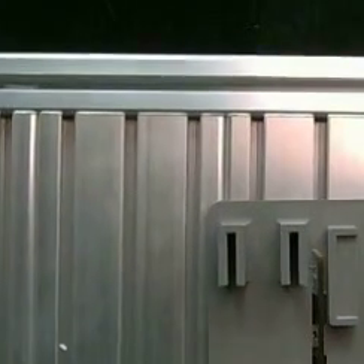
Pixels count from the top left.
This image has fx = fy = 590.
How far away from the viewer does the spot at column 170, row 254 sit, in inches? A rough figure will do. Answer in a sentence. The spot at column 170, row 254 is at a depth of 15 inches.
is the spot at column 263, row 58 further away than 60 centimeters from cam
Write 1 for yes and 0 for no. 0
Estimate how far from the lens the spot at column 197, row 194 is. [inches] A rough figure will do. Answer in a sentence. The range from the camera to the spot at column 197, row 194 is 15 inches.
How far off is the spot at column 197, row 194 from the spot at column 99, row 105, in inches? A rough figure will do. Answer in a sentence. From the spot at column 99, row 105 to the spot at column 197, row 194 it is 3 inches.
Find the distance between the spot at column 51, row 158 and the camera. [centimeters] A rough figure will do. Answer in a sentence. The distance between the lens and the spot at column 51, row 158 is 39 centimeters.
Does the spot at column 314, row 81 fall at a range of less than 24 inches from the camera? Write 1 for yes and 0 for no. 1
